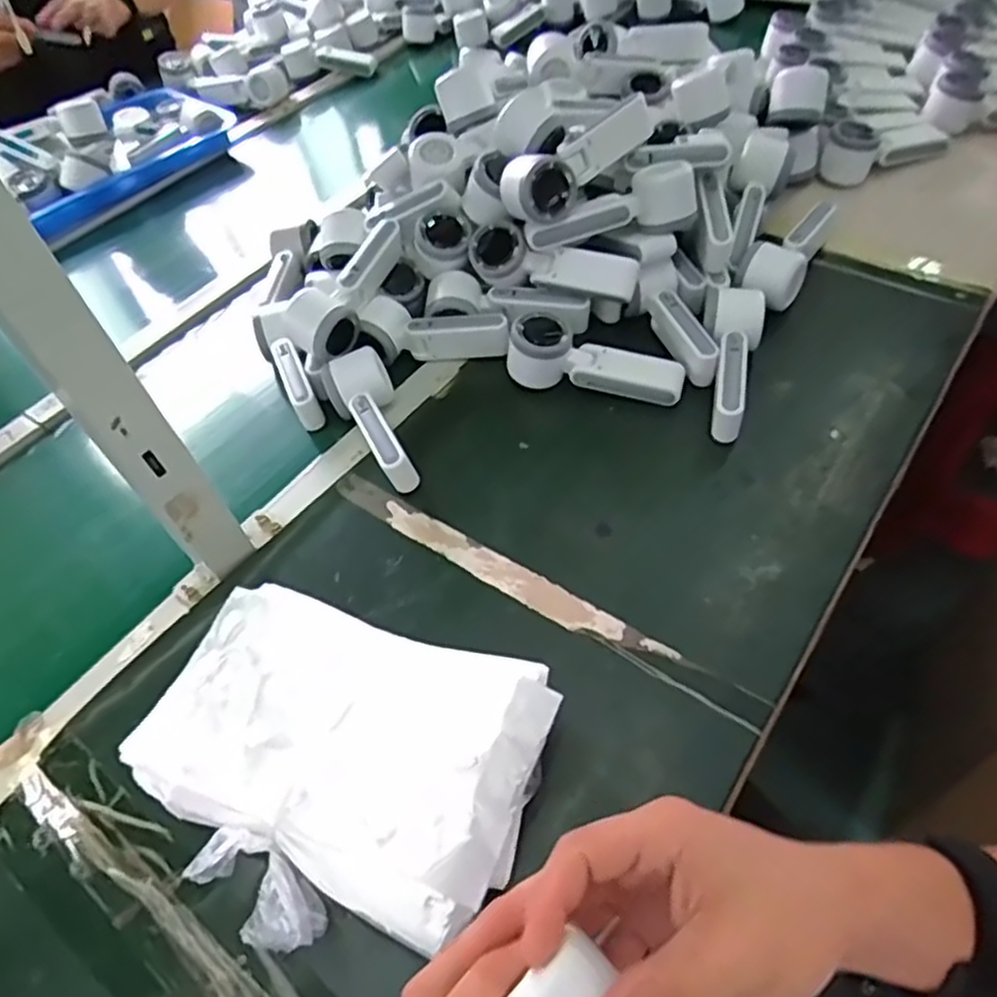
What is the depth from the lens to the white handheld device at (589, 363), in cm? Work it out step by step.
Edge pixels: (507, 348), (684, 369)
True span parallel to the image plane ≈ 16.7 cm
Span in pixels = √((684 - 507)² + (369 - 348)²) = 178 px
Focal length ≈ 710 px
Depth = focal length · true span / span in pixels = 710 · 16.7 / 178 = 66.6 cm
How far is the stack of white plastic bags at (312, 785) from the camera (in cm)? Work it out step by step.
Edge pixels: (118, 745), (512, 864)
True span parallel to the image plane ≈ 26.4 cm
Span in pixels = √((512 - 118)² + (864 - 745)²) = 412 px
Depth = focal length · true span / span in pixels = 710 · 26.4 / 412 = 45.5 cm
